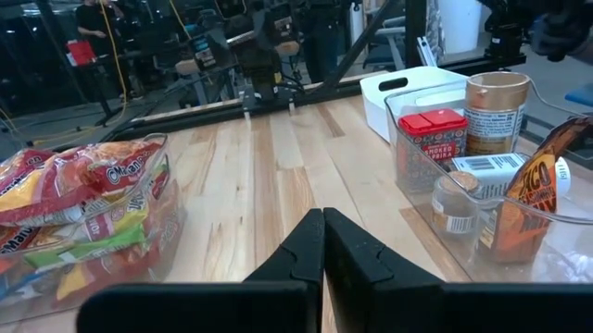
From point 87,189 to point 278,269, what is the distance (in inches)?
10.50

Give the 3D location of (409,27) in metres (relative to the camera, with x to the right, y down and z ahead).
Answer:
(0.247, -0.318, 0.665)

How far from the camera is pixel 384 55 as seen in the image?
252.8 centimetres

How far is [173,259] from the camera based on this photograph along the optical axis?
326 millimetres

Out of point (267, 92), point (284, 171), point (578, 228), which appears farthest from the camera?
point (267, 92)

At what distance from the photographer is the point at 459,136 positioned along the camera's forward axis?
12.81 inches

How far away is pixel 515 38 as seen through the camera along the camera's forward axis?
0.697 m

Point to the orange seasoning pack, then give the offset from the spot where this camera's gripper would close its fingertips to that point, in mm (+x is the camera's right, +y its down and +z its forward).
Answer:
(536, 196), offset (170, 2, 116)

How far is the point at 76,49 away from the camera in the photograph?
3.805 meters

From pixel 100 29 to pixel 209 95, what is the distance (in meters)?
3.022

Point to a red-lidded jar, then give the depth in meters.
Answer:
(434, 139), 0.324 meters

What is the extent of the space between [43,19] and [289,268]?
18.279 ft

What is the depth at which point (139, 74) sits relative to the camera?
442.2 centimetres

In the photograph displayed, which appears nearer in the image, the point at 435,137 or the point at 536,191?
the point at 536,191

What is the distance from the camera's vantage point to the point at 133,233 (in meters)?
0.275

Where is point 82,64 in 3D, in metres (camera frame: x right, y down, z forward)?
(-2.829, -1.383, 3.897)

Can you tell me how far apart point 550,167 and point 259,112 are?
58.9 centimetres

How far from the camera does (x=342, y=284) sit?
7.8 centimetres

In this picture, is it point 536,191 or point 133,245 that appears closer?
point 536,191
